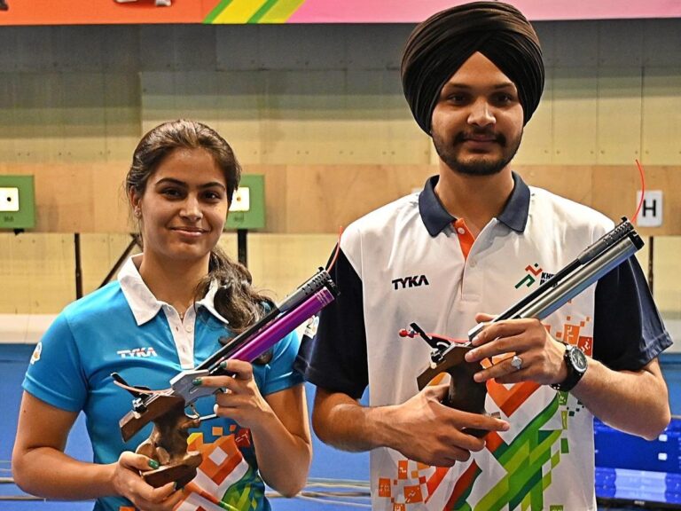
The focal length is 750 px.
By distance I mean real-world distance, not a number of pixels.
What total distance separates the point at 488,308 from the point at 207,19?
4.75 m

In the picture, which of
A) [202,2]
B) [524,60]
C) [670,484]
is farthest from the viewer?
[202,2]

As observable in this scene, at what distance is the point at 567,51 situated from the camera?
5895mm

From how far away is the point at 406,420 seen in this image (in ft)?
3.83

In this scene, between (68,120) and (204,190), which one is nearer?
(204,190)

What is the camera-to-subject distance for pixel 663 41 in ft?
18.9

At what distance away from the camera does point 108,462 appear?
4.49 feet

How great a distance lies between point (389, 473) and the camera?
1.36 metres

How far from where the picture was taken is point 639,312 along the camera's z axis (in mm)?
1285

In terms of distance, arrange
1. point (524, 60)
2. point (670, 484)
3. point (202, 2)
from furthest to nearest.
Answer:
point (202, 2), point (670, 484), point (524, 60)

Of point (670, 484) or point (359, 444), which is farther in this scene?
point (670, 484)

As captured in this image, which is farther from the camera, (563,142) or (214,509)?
(563,142)

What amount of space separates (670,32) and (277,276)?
3635mm

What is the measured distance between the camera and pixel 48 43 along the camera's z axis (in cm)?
626

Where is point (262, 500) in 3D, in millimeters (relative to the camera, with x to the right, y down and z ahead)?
(-149, 471, 1448)

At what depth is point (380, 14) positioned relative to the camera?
5.42 metres

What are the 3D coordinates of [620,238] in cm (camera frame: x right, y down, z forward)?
(39, -2, 104)

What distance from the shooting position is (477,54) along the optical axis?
125 centimetres

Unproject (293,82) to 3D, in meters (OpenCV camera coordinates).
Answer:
(-0.39, -1.41, 6.16)

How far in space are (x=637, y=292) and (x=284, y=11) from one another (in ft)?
15.5

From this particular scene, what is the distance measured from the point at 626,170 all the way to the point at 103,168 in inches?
151

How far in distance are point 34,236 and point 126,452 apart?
570cm

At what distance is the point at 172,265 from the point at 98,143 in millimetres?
5181
